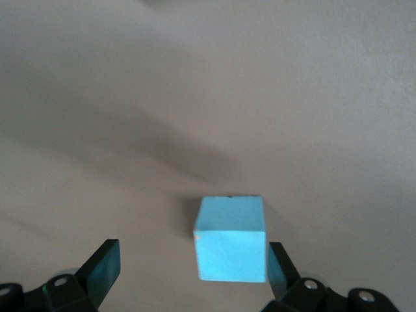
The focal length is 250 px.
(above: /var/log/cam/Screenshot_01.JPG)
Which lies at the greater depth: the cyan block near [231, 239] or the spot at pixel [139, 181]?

For the cyan block near [231, 239] versus the spot at pixel [139, 181], the deeper object is the spot at pixel [139, 181].

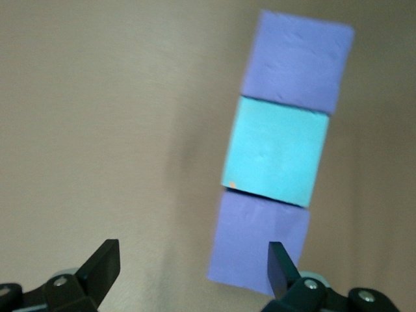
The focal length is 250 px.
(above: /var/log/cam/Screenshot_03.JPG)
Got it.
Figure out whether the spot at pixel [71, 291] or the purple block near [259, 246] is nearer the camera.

Between the purple block near [259, 246] and the spot at pixel [71, 291], the lens is nearest to the spot at pixel [71, 291].

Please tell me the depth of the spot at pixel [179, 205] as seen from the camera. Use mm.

The scene depth at the spot at pixel [179, 205] is 225 millimetres.

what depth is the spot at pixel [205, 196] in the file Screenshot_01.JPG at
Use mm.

The distance from the camera to the spot at pixel [205, 196] in the file Screenshot_01.JPG is 265 millimetres.

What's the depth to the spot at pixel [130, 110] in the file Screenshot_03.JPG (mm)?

The spot at pixel [130, 110] in the file Screenshot_03.JPG appears at a camera distance of 224 millimetres.

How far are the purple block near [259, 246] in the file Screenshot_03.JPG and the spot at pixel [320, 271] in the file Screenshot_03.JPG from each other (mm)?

The straight-line distance between the purple block near [259, 246] in the file Screenshot_03.JPG and the spot at pixel [320, 271] in the file Screenshot_03.JPG is 100 millimetres.

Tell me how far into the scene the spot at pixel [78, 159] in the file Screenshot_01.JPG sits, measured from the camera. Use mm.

The distance between the lens and the spot at pixel [78, 159] in the file Screenshot_01.JPG is 273 millimetres.

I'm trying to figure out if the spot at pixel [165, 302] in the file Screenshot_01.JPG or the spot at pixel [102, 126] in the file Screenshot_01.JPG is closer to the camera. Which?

Of the spot at pixel [165, 302] in the file Screenshot_01.JPG and the spot at pixel [102, 126] in the file Screenshot_01.JPG, nearest the camera position is the spot at pixel [102, 126] in the file Screenshot_01.JPG.

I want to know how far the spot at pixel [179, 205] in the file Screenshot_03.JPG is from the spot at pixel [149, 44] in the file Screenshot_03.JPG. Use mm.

Between the spot at pixel [179, 205] in the file Screenshot_03.JPG and the spot at pixel [149, 44] in the file Screenshot_03.JPG, the distance is 146 millimetres.

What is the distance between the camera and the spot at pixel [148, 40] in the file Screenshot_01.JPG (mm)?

The camera's distance to the spot at pixel [148, 40] in the file Screenshot_01.JPG comes out to 218 millimetres.

